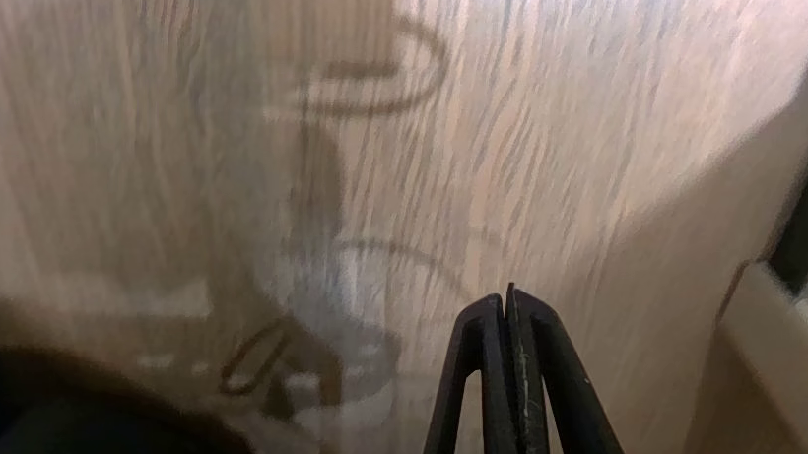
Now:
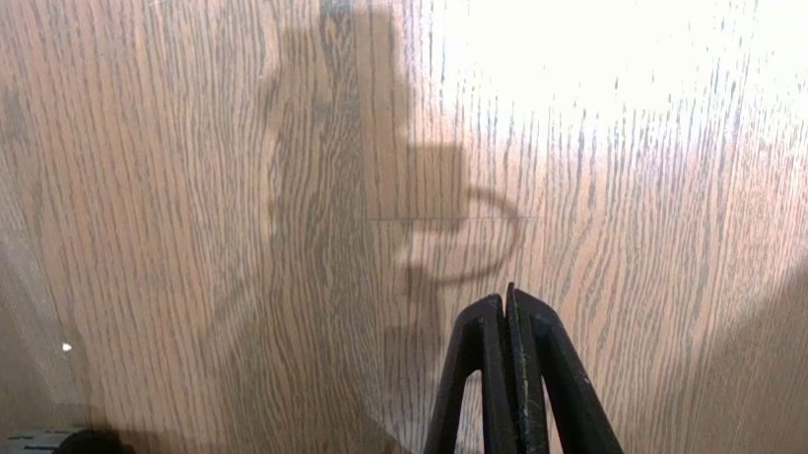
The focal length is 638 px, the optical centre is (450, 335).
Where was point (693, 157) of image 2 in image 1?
[633, 16]
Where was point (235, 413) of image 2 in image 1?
[102, 279]
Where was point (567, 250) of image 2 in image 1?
[485, 114]
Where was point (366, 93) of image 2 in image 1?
out of view
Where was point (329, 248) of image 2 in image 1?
[207, 91]
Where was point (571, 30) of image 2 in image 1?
out of view
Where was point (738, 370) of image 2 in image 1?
[649, 255]
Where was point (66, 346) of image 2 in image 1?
out of view
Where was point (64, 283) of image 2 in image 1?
out of view
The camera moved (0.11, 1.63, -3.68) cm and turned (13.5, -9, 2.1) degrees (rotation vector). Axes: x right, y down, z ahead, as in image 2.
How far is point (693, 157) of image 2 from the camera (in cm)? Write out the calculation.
Same point in image 1: (633, 16)
Lens distortion: small
Without the rotation = (633, 16) rotated by (-13.5, 9, -2.1) degrees = (717, 167)
Disparity in x = 717 − 693 = 24 px
Pixels from centre = 717 − 450 = 267 px
Depth = (focal length × move right − pixels from centre × move ahead) / disparity = (638 × 0.11 − 267 × (-3.68)) / 24 = (70.18 − (-982.56)) / 24 = 1052.74 / 24 = 43.9 cm
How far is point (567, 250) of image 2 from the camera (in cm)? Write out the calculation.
Same point in image 1: (485, 114)
Lens distortion: small
Without the rotation = (485, 114) rotated by (-13.5, 9, -2.1) degrees = (578, 267)
Disparity in y = 267 − 250 = 17 px
Pixels from centre = 267 − 335 = -68 px
Depth = (focal length × move down − pixels from centre × move ahead) / disparity = (638 × 1.63 − (-68) × (-3.68)) / 17 = (1039.94 − 250.24) / 17 = 789.7 / 17 = 46.5 cm
